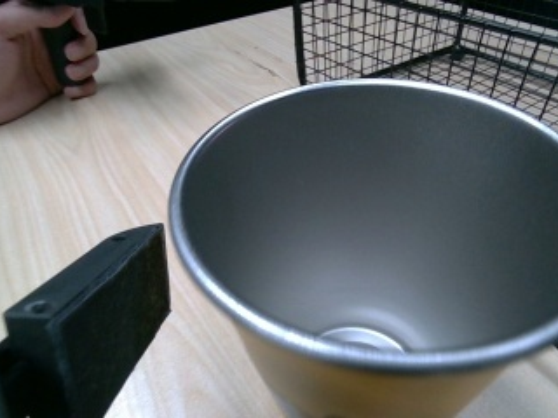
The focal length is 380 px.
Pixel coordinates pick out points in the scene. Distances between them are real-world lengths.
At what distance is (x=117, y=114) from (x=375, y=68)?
0.816 feet

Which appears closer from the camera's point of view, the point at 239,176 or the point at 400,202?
the point at 239,176

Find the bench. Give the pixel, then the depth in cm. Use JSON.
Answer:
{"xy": [103, 164], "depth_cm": 28.6}

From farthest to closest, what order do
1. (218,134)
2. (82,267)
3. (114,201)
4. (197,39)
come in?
(197,39), (114,201), (218,134), (82,267)

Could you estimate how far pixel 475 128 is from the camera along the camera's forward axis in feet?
0.321

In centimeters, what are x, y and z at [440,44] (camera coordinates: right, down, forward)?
(18.1, -18.5, 41.0)

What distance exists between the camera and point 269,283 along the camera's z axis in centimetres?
11.0

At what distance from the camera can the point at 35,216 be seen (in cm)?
24.9

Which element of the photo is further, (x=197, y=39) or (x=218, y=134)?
(x=197, y=39)

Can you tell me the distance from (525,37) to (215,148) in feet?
0.483

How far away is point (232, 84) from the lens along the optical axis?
37.2cm

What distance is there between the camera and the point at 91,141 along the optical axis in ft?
1.021

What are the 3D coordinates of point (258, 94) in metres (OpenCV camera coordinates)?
(-0.018, -0.105, 0.351)

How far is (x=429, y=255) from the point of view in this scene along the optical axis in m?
0.122

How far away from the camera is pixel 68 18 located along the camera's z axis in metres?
0.324

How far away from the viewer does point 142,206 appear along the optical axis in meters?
0.247

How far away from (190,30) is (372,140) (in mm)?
466

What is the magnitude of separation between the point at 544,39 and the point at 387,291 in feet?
0.404

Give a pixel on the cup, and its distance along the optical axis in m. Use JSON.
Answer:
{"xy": [393, 262], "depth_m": 0.132}
